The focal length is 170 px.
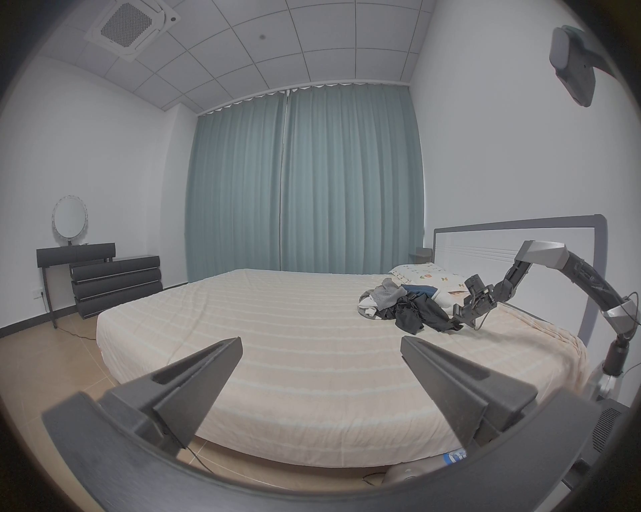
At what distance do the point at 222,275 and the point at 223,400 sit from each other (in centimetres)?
134.2

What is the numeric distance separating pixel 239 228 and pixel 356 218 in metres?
1.491

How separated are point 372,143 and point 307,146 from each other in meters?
0.790

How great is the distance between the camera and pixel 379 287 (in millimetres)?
771

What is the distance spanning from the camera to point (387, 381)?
346 millimetres

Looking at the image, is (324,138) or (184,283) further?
(184,283)

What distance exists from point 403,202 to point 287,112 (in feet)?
6.295

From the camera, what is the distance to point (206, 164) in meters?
2.129

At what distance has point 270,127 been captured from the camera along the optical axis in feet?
6.384

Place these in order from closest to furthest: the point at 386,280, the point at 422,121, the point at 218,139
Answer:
the point at 386,280 → the point at 422,121 → the point at 218,139

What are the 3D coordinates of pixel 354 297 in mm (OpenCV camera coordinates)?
(195, 240, 969)

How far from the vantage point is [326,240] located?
198.5 cm

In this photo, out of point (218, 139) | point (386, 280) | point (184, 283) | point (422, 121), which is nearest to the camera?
point (386, 280)

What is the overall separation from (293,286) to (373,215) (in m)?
1.241

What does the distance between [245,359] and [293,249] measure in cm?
168.4

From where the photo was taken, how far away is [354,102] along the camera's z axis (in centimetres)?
175.8

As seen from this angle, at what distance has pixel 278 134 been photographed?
194.0 cm

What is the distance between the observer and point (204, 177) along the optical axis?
215.3 centimetres

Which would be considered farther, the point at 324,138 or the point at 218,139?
the point at 218,139

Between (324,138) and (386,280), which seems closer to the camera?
(386,280)

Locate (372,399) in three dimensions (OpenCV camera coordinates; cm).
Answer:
(11.2, 30.9, 29.5)

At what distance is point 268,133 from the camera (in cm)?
195.9

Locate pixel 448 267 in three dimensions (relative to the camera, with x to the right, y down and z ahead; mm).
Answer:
(1063, 97, 1229)
